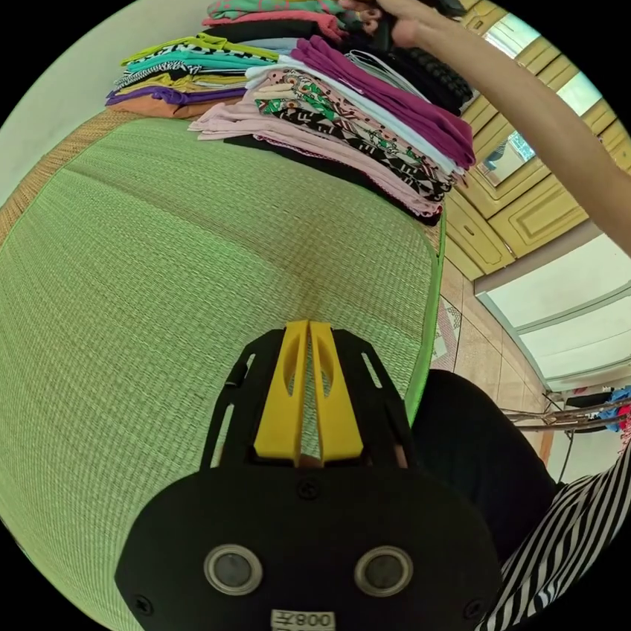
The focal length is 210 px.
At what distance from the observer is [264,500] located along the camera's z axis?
0.040 meters

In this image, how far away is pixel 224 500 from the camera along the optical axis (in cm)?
3.8

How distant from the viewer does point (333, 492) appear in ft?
0.140

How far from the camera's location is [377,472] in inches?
1.86
